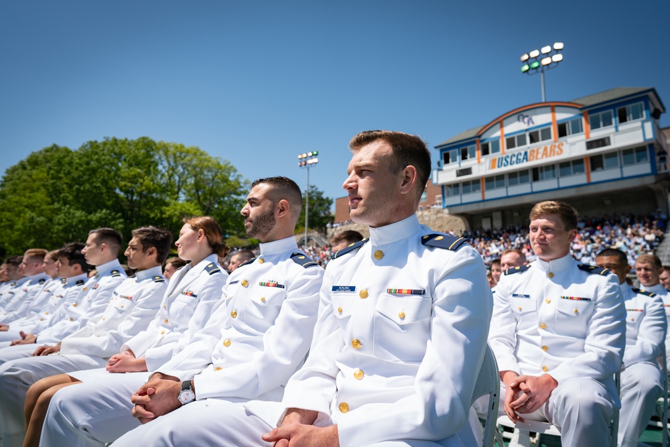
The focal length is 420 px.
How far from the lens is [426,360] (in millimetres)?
1674

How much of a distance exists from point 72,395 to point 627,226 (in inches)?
1212

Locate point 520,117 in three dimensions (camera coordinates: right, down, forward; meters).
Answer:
(15.32, -8.72, 34.22)

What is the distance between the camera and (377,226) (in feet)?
6.91

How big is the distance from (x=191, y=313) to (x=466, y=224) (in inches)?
1481

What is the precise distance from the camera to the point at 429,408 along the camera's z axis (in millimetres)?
1564

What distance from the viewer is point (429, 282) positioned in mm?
1833

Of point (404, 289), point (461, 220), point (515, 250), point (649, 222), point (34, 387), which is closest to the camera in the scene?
point (404, 289)

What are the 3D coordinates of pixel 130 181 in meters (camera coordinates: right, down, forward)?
(-14.10, -2.92, 28.70)

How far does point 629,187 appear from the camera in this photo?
2955 centimetres

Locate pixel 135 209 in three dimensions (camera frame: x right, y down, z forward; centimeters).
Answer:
(-1400, -99, 2908)

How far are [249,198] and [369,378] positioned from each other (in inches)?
71.1

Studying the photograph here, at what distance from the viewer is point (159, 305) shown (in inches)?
171

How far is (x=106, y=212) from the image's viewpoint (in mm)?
26312

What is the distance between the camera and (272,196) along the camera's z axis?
3.13 meters

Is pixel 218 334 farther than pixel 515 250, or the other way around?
pixel 515 250

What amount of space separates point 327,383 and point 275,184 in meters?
1.68

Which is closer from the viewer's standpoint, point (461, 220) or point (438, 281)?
point (438, 281)

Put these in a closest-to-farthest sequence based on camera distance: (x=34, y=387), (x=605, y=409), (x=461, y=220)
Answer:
(x=605, y=409) < (x=34, y=387) < (x=461, y=220)

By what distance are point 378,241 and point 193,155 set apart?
1349 inches

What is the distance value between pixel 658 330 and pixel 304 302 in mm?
4282

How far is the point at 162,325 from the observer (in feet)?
12.8

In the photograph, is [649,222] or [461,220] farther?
[461,220]
